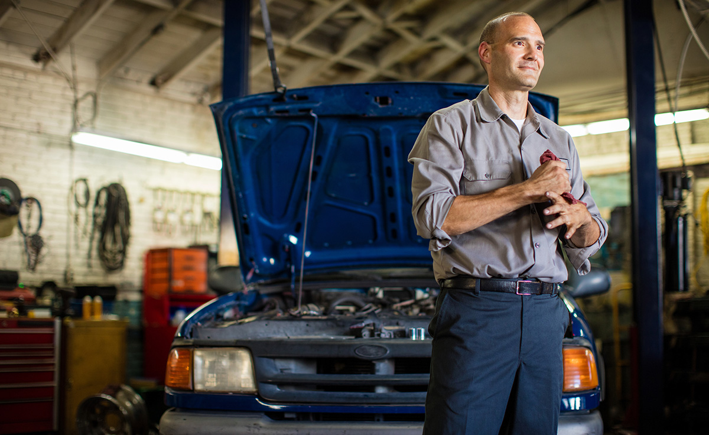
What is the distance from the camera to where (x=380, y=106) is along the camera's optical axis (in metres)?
2.58

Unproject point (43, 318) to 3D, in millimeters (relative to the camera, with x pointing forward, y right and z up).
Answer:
(5008, -2662, -867)

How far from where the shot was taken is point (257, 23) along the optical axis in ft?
22.0

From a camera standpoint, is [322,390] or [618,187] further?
[618,187]

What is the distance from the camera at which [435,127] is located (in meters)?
1.41

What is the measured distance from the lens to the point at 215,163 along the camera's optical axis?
8.55m

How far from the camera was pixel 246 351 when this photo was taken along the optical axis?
215 centimetres

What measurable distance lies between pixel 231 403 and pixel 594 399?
128 centimetres

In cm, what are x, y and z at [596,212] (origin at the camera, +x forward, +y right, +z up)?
(147, 61, 1)

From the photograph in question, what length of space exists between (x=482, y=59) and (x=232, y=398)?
143 cm

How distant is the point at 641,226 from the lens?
410 cm

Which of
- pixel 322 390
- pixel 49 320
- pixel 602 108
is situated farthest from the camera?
pixel 602 108

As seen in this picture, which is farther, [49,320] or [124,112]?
[124,112]

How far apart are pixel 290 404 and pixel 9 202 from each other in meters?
5.70

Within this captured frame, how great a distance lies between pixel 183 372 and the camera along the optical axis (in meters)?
2.18

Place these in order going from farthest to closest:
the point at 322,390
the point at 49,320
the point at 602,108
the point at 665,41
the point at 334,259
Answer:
the point at 602,108 > the point at 665,41 > the point at 49,320 > the point at 334,259 > the point at 322,390

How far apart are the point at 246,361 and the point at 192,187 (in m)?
6.83

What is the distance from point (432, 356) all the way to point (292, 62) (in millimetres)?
7139

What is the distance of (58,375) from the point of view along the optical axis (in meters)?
5.06

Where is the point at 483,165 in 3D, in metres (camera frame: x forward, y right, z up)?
(1.40, 0.31, 0.12)

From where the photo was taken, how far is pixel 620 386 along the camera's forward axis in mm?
5609

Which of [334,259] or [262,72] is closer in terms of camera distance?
[334,259]

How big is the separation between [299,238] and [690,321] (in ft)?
13.4
